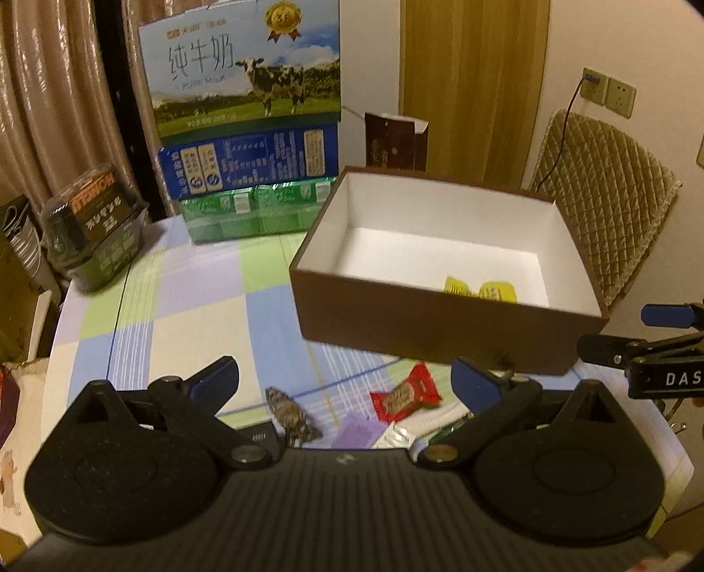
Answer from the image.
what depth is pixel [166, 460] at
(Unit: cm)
5.1 cm

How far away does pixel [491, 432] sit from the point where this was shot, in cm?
6.6 cm

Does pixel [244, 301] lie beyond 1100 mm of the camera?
no

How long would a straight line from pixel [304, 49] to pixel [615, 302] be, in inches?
38.8 in

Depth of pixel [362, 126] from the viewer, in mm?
618 mm

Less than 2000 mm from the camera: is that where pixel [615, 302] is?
yes

